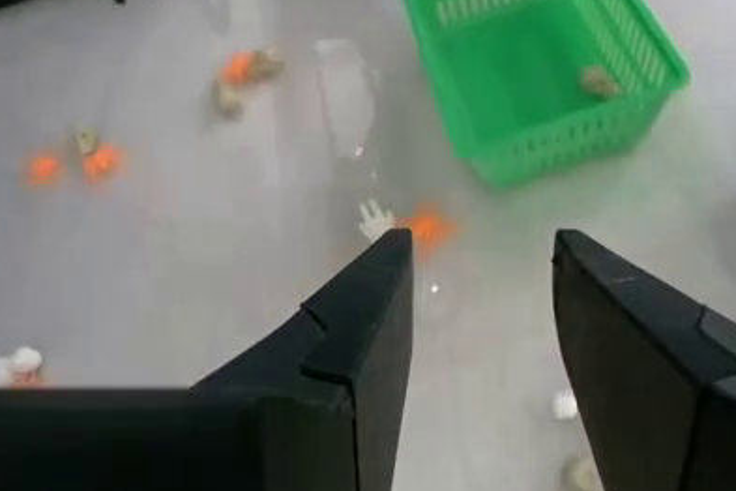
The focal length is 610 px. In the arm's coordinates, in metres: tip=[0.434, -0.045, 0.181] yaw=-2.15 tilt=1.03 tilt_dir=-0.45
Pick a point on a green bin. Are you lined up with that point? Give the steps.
Green bin: at (536, 34)
Spot straight below the gripper: (558, 468)
Offset right in the picture ≈ 0.016 m (measured parallel to the ground, though from here the point appears left of the landing spot)
Offset up in the picture ≈ 0.244 m
Picture right, in the arm's axes = (cos(yaw), sin(yaw)) = (cos(-2.15), sin(-2.15)) = (-0.547, -0.837)
Picture up, in the arm's axes = (-sin(yaw), cos(yaw)) = (0.837, -0.547)
Move = offset right × picture right + offset up × picture up = 0.016 × (-0.547, -0.837) + 0.244 × (0.837, -0.547) = (0.195, -0.147) m
Goal = tip + move = (0.434, -0.045) + (0.195, -0.147) = (0.629, -0.192) m
Length of the move = √(0.195² + (-0.147)²) = 0.244 m
Lined up (within 0.02 m)? 0.244 ≥ 0.02, so no
